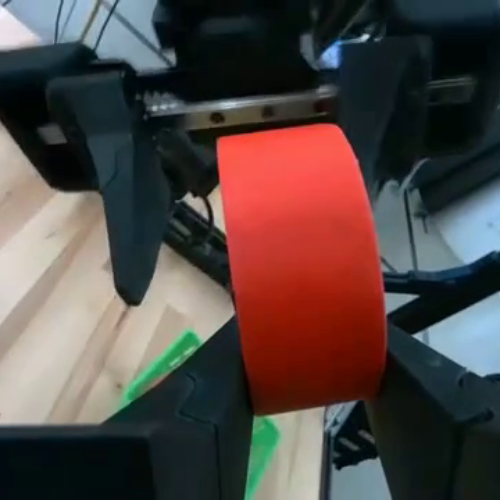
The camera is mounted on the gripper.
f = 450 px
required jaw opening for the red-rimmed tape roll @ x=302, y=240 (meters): 0.026
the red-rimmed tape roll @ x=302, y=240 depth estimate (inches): 3.2
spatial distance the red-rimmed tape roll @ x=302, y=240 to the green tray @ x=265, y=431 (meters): 0.502
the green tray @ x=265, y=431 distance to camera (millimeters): 535
